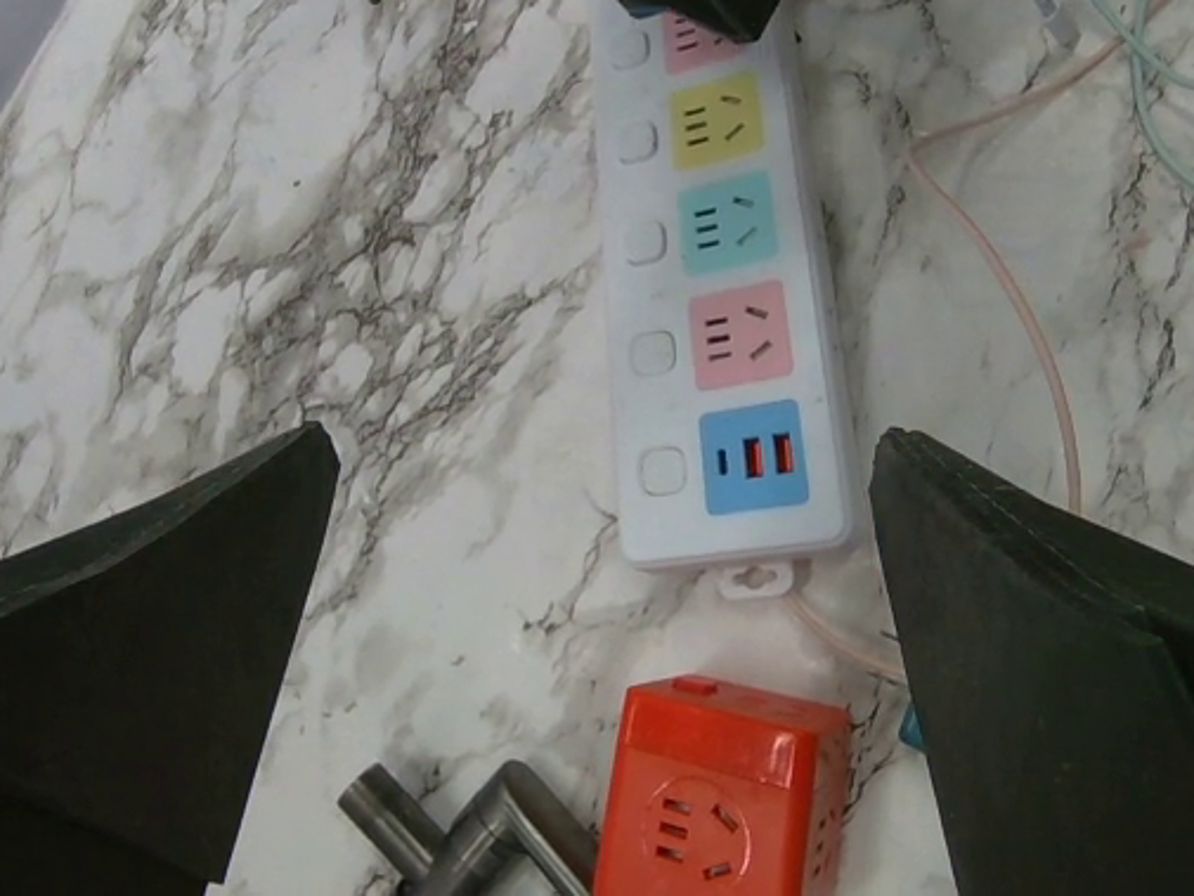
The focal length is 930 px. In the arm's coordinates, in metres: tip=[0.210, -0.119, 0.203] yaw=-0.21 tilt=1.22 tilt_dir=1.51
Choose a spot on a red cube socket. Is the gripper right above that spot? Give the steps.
Red cube socket: at (729, 776)
Going straight down, the gripper lands at: (819, 544)
Error right in the image ≈ -0.024 m
Error up in the image ≈ -0.064 m
Image right, in the arm's axes = (cos(yaw), sin(yaw)) = (cos(-0.21), sin(-0.21)) = (0.978, -0.208)
Image up, in the arm's axes = (-sin(yaw), cos(yaw)) = (0.208, 0.978)
Move = error right × image right + error up × image up = -0.024 × (0.978, -0.208) + (-0.064) × (0.208, 0.978) = (-0.037, -0.058) m
New position = tip + move = (0.210, -0.119) + (-0.037, -0.058) = (0.173, -0.177) m
Distance to move = √((-0.037)² + (-0.058)²) = 0.069 m
Lined up (within 0.02 m)? 0.069 ≥ 0.02, so no
